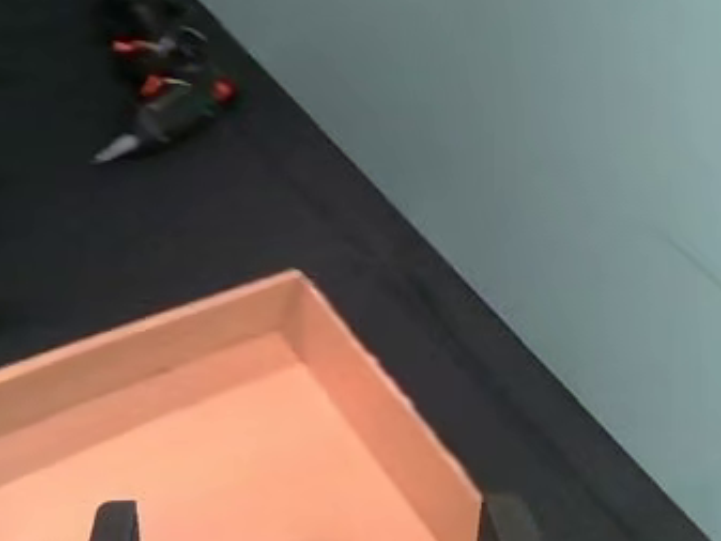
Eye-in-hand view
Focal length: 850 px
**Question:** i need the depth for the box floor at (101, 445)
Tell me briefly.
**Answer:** I'd say 348 millimeters.

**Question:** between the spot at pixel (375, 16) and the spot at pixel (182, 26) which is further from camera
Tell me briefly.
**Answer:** It would be the spot at pixel (375, 16).

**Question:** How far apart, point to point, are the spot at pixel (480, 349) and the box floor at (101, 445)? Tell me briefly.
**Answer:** Estimated: 214 millimeters.

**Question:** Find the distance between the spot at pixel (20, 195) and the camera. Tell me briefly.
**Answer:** The spot at pixel (20, 195) sits about 422 millimeters away.

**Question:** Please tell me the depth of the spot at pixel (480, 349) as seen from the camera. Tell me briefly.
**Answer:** Looks like 471 millimeters.

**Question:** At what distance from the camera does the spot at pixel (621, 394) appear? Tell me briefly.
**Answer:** That's 782 millimeters.

